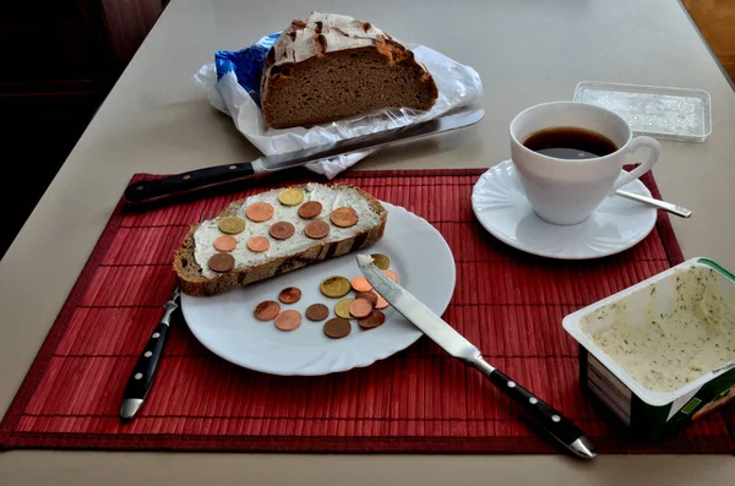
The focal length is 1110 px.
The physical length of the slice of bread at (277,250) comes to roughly 0.17 m.
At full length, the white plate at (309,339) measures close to 0.19 m.
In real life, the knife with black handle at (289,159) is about 0.32 m long.
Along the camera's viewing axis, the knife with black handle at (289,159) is 0.98 m out.
